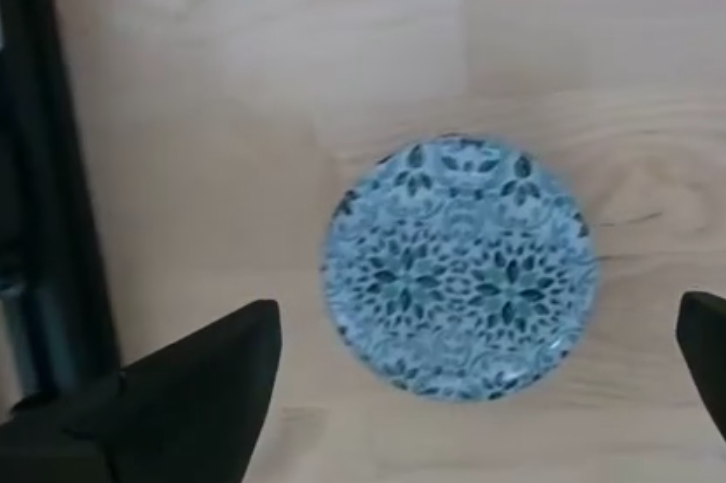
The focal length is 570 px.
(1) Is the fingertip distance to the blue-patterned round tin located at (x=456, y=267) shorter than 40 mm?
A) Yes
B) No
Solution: A) Yes
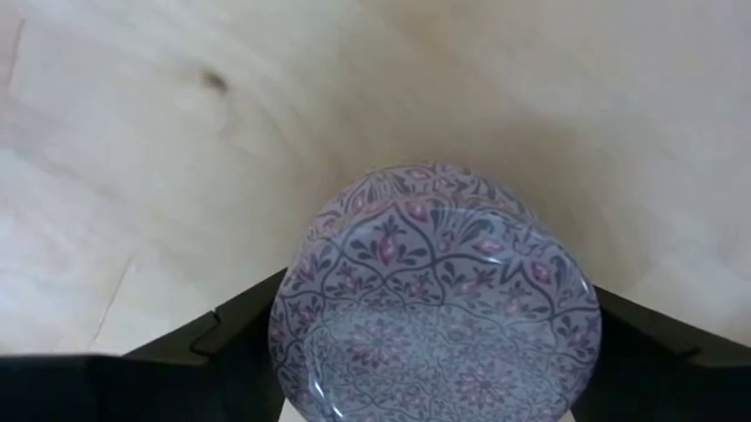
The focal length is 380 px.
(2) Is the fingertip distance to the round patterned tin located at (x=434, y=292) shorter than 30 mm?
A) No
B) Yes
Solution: A) No
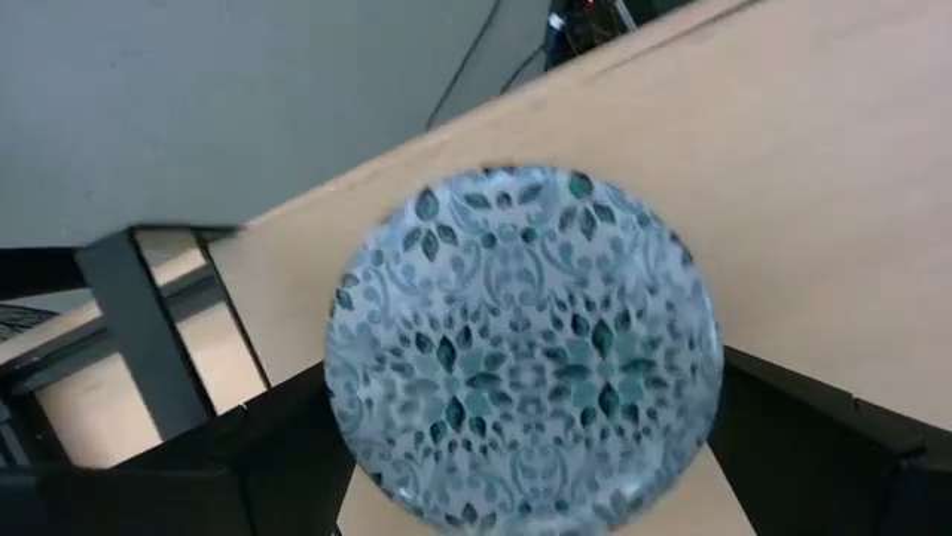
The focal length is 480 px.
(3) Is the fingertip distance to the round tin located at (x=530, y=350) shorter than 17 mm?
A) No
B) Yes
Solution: A) No
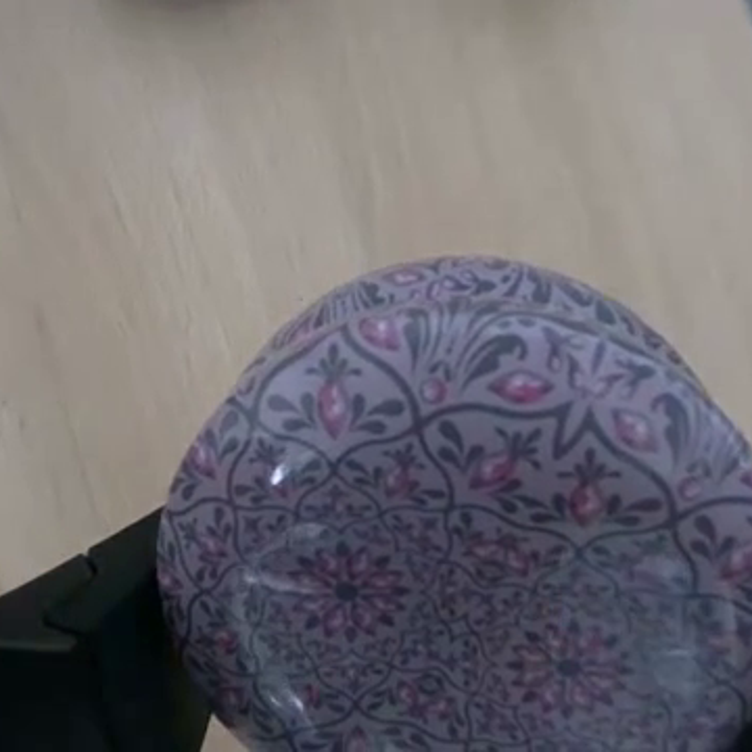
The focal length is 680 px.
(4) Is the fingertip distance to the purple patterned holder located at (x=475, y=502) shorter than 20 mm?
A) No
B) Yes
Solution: A) No
